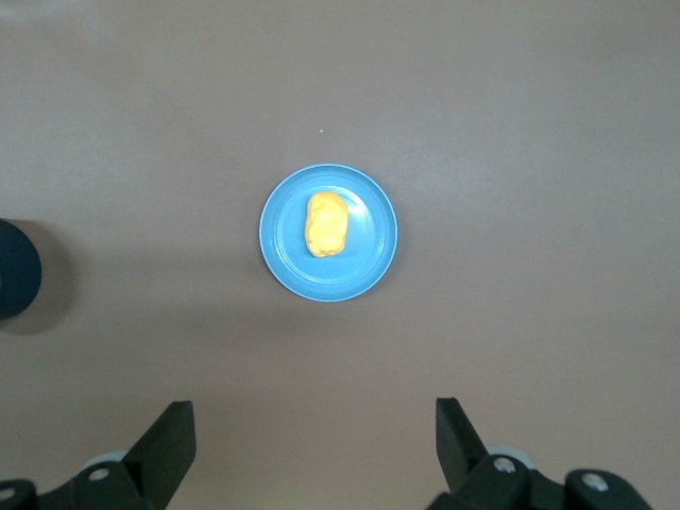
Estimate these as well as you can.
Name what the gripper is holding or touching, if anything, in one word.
Nothing

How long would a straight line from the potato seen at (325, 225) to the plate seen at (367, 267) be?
They're about 3.7 inches apart.

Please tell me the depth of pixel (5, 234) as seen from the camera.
It's about 22.4 inches away.

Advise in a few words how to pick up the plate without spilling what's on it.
Grip the rim, keep it level

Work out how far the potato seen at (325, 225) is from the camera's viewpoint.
Approximately 21.7 inches.

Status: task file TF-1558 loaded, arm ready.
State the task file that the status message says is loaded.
TF-1558

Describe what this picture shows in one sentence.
A lumpy yellow object sits on a round blue plate on a plain grayish-beige surface, with black gripper fingers at the bottom and part of a dark blue rounded object at the left edge.

